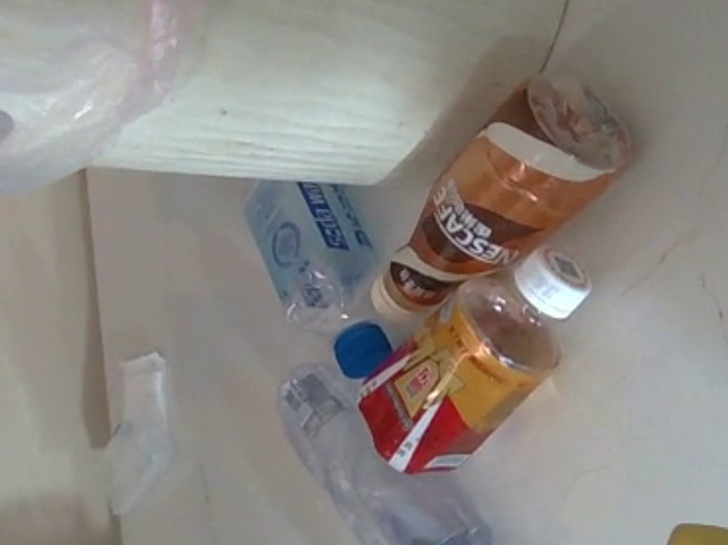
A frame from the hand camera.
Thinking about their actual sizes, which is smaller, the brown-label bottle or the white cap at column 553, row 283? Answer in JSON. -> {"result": "white cap"}
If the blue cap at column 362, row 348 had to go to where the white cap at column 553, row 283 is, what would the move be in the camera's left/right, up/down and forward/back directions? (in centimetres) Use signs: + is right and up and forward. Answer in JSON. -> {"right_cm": 7.3, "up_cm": 3.7, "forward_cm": -11.1}
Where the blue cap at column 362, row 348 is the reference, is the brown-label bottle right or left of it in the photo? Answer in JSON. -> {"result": "right"}
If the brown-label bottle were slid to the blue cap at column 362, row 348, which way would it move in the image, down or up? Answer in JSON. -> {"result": "down"}
